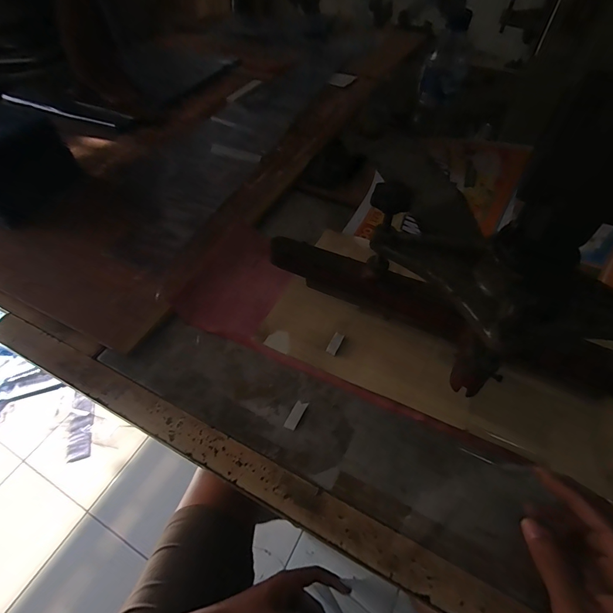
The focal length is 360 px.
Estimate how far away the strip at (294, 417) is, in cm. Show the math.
Edges: (304, 401), (288, 429)
Physical size ≈ 3.4 cm
Size in the image = √((304 − 288)² + (429 − 401)²) = 32 px
Distance = focal length × physical size / size in the image = 360 × 3.4 / 32 = 38.2 cm
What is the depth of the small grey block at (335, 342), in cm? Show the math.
Edges: (341, 333), (329, 354)
Physical size ≈ 2.8 cm
Size in the image = √((341 − 329)² + (354 − 333)²) = 24 px
Distance = focal length × physical size / size in the image = 360 × 2.8 / 24 = 42.0 cm
